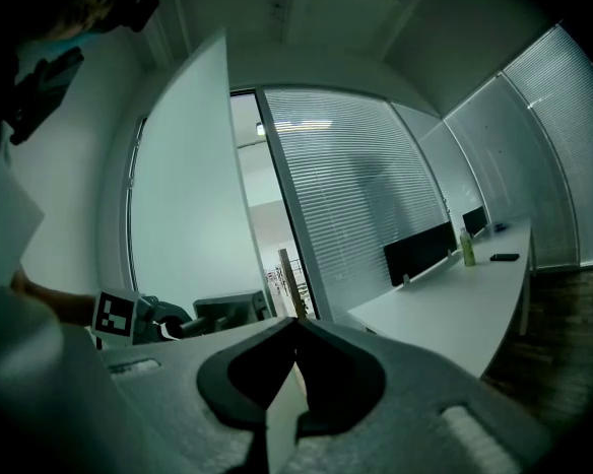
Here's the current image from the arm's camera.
From the camera, how far is the spot at (435, 253) in cm? No need to be exact. 78 centimetres
Depth reading at the spot at (373, 242) in cm? No need to be exact. 74 centimetres
Please report the distance between the lens and the spot at (381, 130). Measure in cm. No need to be exact. 92 centimetres
What's the distance from my viewpoint to the spot at (274, 156) in cm? No need to be exact. 70 centimetres
Give the depth of the spot at (433, 197) relative to the camera. Measure in cm. No need to be exact. 93 centimetres
